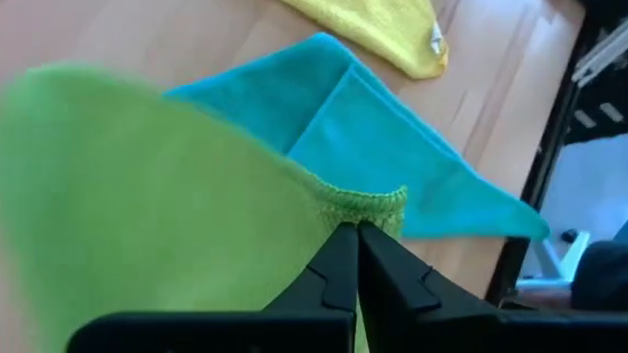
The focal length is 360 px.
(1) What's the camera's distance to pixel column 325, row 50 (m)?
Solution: 0.322 m
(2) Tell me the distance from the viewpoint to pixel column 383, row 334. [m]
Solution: 0.072 m
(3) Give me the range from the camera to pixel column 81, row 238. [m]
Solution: 0.245 m
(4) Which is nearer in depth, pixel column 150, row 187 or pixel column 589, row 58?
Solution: pixel column 150, row 187
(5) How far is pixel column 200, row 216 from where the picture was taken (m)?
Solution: 0.269 m
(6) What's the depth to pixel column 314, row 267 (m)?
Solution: 0.076 m
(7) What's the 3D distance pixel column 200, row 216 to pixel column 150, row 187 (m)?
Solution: 0.041 m
